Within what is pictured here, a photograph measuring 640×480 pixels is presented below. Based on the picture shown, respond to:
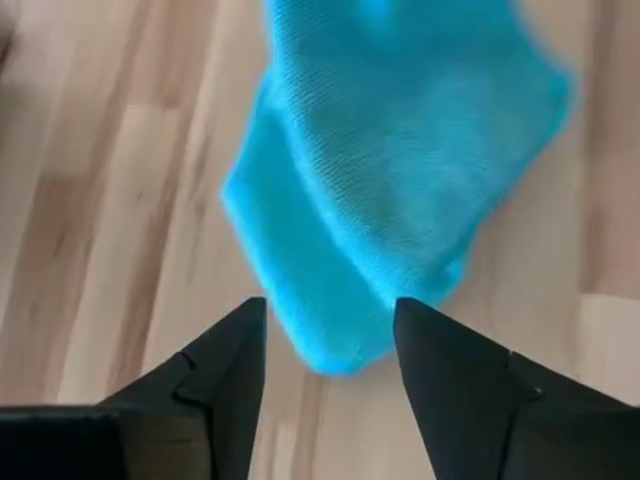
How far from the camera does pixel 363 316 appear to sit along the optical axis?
0.213 m

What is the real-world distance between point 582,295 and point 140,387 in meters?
0.234

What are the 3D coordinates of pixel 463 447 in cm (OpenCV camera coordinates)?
(2.4, 3.5, 7.4)

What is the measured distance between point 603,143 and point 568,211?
0.044 m

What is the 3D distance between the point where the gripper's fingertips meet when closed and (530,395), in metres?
0.054

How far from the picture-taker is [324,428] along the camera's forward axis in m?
0.221

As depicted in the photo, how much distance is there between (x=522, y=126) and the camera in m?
0.232

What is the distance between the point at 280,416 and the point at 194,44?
0.227m

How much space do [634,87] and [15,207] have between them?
36.7 cm

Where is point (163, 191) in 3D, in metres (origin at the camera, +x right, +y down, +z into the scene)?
(-0.092, -0.029, 0.250)

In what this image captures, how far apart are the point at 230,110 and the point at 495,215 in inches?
6.45

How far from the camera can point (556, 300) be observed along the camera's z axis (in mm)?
230

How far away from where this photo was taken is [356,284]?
0.704 feet

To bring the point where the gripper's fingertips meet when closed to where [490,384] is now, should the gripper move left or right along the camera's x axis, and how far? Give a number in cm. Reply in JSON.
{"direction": "right", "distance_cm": 2.1}

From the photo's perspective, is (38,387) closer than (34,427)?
No

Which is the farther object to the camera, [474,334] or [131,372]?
[131,372]

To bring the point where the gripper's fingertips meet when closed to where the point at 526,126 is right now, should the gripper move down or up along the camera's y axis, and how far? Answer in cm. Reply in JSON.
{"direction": "up", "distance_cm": 8.0}

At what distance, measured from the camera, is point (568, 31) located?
0.259m

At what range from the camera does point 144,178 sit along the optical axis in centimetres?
25.2

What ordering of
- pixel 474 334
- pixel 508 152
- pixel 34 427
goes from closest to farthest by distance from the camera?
pixel 34 427 < pixel 474 334 < pixel 508 152

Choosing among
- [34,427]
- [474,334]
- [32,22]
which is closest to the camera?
[34,427]

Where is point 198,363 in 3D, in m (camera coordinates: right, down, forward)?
(-0.020, 0.020, 0.069)

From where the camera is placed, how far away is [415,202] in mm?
216

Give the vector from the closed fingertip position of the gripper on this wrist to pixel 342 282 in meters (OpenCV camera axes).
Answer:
(0.006, 0.001, 0.105)

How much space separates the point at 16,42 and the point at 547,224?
34.7cm

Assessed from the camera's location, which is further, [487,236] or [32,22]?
[32,22]

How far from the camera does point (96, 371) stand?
23.1 centimetres
